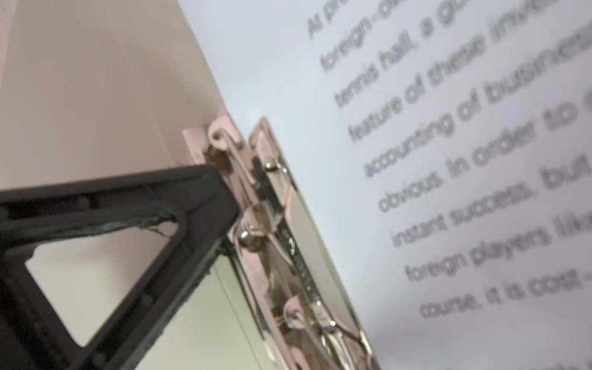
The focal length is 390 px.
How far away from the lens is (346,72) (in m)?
0.072

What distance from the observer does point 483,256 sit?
5.7 cm

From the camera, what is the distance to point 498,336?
5.7 cm

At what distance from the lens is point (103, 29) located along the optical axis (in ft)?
0.495

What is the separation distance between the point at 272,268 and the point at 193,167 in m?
0.033

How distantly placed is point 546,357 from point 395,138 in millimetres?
40

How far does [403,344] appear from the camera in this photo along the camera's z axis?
0.236ft

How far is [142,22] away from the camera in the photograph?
0.421ft

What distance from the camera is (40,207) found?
9.9 centimetres

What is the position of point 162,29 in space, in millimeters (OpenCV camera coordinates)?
(-36, -39, 120)

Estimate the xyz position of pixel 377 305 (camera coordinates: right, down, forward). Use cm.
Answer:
(1.7, 2.3, 7.5)

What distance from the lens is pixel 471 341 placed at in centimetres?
6.1

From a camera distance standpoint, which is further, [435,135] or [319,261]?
[319,261]

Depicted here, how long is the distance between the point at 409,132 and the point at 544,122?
0.066ft

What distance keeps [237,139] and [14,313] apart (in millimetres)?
68

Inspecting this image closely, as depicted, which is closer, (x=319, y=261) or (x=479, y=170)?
(x=479, y=170)

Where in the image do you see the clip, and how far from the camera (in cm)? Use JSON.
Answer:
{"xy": [302, 284], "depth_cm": 9.2}
